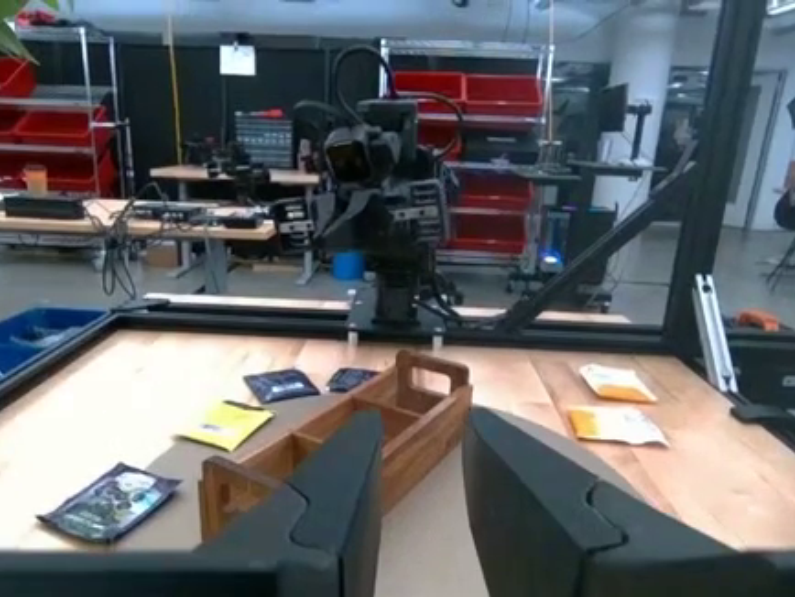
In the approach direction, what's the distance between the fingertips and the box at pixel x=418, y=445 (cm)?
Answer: roughly 29.7 centimeters
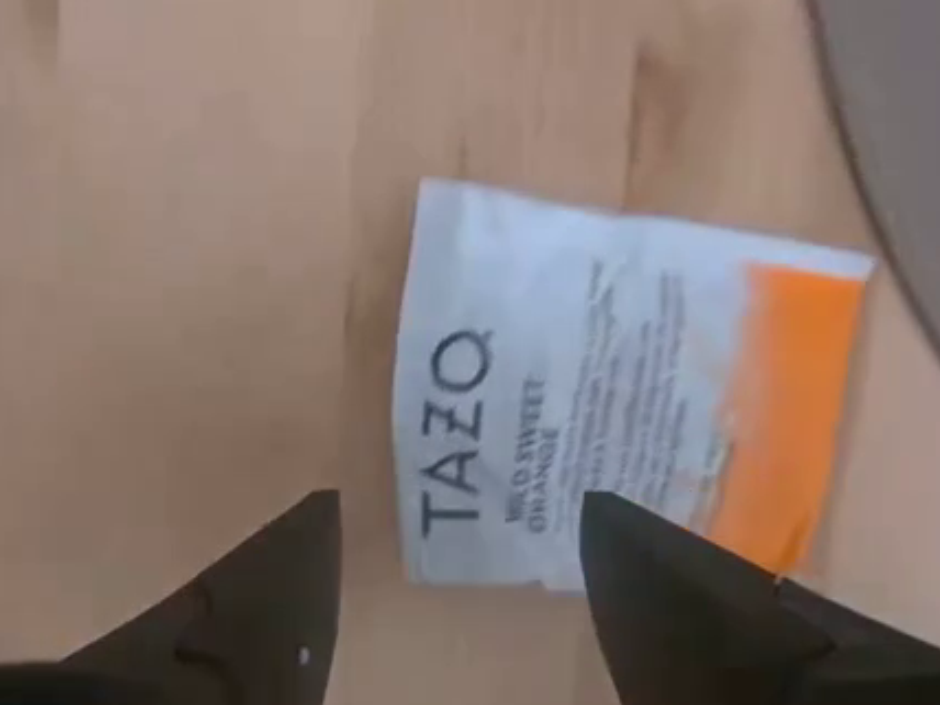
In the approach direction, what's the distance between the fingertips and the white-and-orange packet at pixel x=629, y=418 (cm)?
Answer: roughly 1.9 centimeters
